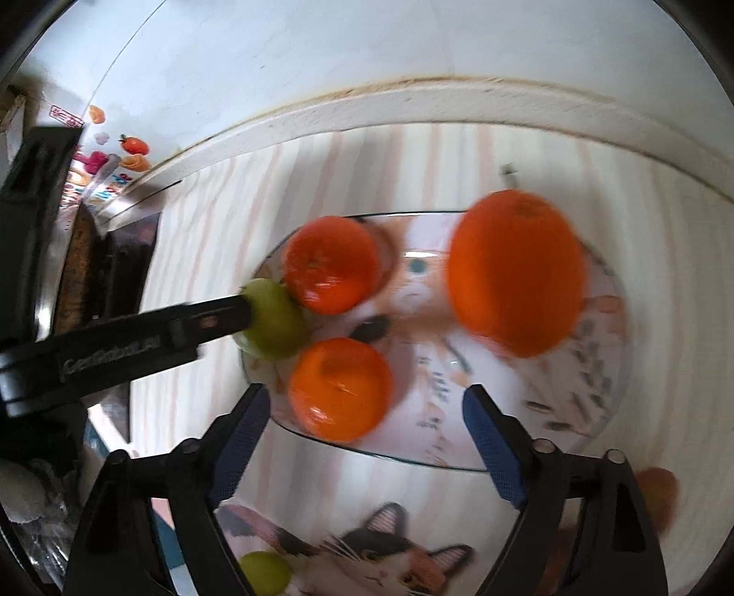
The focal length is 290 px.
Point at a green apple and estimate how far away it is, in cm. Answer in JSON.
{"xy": [275, 321], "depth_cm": 17.5}
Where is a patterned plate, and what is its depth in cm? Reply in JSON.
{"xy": [596, 404], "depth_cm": 12.3}
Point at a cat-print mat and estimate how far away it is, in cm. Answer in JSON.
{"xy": [358, 550], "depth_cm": 17.8}
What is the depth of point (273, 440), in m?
0.223
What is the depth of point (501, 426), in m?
0.079
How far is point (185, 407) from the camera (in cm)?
27.4
